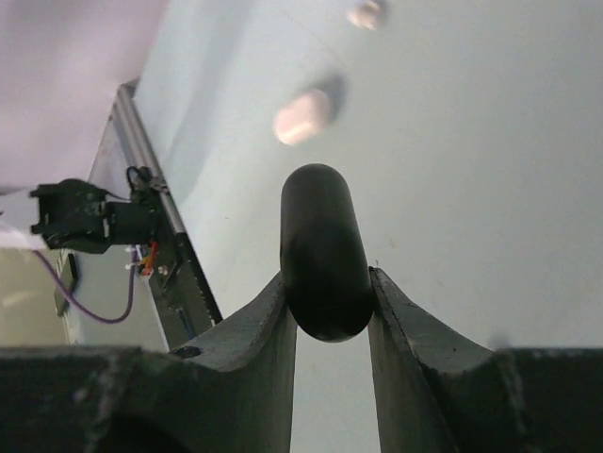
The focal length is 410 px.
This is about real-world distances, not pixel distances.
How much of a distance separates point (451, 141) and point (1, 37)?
710mm

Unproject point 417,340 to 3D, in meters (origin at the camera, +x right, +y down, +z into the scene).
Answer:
(0.023, 0.023, 0.079)

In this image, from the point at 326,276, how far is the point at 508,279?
187 millimetres

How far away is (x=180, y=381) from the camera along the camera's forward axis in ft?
0.135

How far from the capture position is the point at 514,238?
0.242 m

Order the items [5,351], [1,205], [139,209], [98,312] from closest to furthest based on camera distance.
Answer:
[5,351]
[1,205]
[139,209]
[98,312]

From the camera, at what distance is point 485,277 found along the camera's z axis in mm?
255

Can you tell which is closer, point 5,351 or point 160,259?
point 5,351

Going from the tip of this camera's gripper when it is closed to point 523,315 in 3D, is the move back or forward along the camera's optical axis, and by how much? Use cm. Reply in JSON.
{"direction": "forward", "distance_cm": 8.8}

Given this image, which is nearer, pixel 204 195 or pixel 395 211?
pixel 395 211

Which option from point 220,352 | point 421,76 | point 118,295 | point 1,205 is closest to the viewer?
point 220,352

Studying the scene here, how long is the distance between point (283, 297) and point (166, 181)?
0.549m

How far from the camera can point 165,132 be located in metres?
0.629

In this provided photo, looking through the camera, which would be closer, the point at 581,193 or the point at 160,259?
the point at 581,193

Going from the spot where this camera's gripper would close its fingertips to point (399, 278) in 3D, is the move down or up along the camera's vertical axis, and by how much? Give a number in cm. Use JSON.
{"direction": "down", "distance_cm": 2.2}

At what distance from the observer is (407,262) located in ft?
0.989

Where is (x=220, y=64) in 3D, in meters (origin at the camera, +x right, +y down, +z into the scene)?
(-0.100, -0.202, 0.517)

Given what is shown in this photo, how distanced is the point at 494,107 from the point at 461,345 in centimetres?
22.7

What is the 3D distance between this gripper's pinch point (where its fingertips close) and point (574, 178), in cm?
16.6

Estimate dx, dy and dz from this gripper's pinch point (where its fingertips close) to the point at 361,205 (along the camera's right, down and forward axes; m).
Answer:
(0.038, -0.035, 0.188)

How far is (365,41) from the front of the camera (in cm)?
34.1

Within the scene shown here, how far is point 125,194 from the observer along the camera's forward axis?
735 millimetres

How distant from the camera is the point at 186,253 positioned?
557 millimetres

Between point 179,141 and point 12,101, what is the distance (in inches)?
14.05

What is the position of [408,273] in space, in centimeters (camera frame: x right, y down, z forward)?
(8.1, 3.5, 30.0)

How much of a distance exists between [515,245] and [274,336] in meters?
0.210

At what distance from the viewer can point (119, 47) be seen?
73.0 cm
